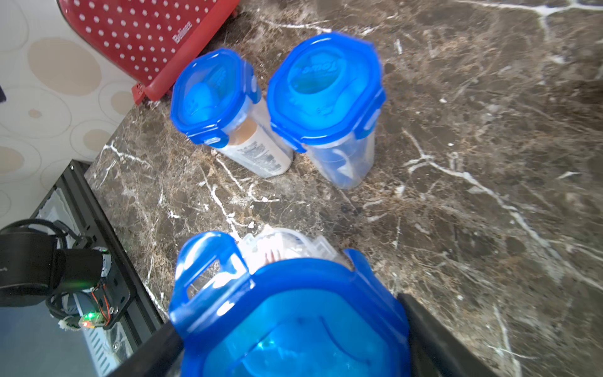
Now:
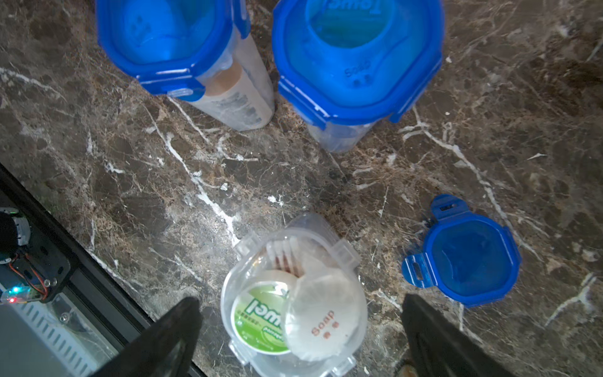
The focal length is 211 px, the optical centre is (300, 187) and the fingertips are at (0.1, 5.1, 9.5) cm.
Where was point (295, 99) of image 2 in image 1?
[281, 132]
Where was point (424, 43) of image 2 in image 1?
[368, 80]
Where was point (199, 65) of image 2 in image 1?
[223, 120]
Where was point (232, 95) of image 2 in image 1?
[251, 144]
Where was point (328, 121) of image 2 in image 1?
[302, 143]
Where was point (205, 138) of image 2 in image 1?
[240, 186]
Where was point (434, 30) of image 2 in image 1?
[373, 70]
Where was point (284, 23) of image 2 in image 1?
[274, 88]
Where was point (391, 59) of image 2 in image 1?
[346, 95]
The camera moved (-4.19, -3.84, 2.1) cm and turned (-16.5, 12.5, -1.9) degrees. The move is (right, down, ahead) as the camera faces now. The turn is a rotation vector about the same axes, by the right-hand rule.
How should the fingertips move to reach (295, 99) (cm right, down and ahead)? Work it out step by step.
Same point in image 1: (281, 132)
Lens distortion: small
Without the rotation = (281, 132) rotated by (16.5, -12.5, 1.9) degrees = (230, 53)
Parallax in x = 230 - 295 = -65 px
Pixels from centre = 230 - 300 = -70 px
Depth = (focal length * move right - pixels from centre * move ahead) / parallax = (211 * (-4.19) - (-70) * 2.1) / (-65) = (-884.09 - (-147)) / (-65) = -737.09 / (-65) = 11.3 cm
Right of the camera ~ -0.3 cm
Down from the camera ~ -4.4 cm
Offset = (right, down, depth) - fingertips = (-0.3, -4.4, 11.3) - (0.1, 5.1, 9.5) = (-0.4, -9.5, 1.8) cm
Would the fingertips close on that exact spot? no
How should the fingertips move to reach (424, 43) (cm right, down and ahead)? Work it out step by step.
Same point in image 1: (368, 80)
Lens distortion: small
Without the rotation = (368, 80) rotated by (16.5, -12.5, 1.9) degrees = (334, -1)
Parallax in x = 334 - 424 = -90 px
Pixels from centre = 334 - 300 = 34 px
Depth = (focal length * move right - pixels from centre * move ahead) / parallax = (211 * (-4.19) - 34 * 2.1) / (-90) = (-884.09 - 71.4) / (-90) = -955.49 / (-90) = 10.6 cm
Right of the camera ~ 6.2 cm
Down from the camera ~ -6.8 cm
Offset = (right, down, depth) - fingertips = (6.2, -6.8, 10.6) - (0.1, 5.1, 9.5) = (6.1, -11.9, 1.1) cm
Would the fingertips close on that exact spot? no
